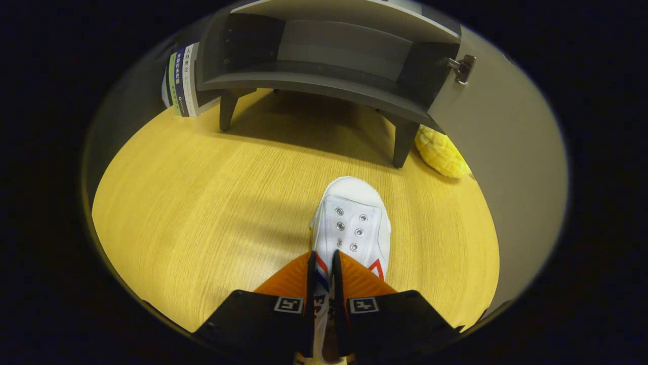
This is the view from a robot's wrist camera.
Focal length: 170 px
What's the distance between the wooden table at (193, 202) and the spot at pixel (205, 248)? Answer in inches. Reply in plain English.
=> approx 3.1 in
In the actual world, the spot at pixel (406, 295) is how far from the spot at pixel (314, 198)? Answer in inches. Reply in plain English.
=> roughly 6.6 in
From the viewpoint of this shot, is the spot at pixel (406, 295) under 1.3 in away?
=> No.
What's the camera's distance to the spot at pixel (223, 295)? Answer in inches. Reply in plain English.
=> Depth: 4.5 in.
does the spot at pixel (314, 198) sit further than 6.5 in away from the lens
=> Yes.
